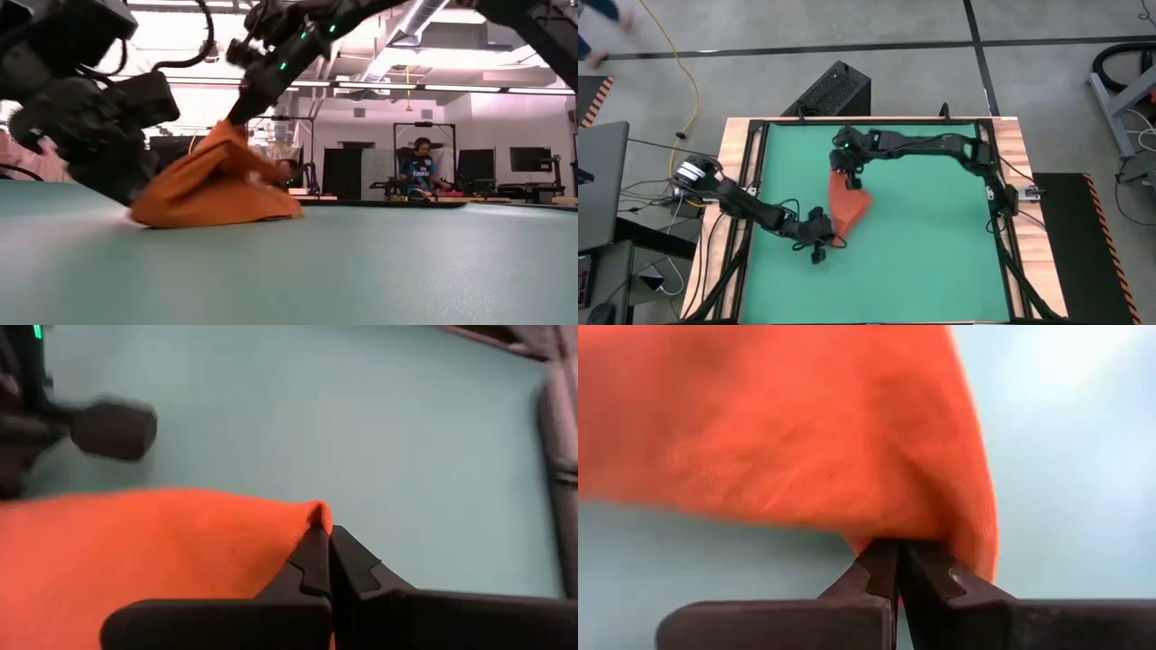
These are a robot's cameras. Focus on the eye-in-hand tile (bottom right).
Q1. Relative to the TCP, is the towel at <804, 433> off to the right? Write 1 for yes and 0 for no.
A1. 0

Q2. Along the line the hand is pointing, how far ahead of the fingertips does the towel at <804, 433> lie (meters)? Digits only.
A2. 0.011

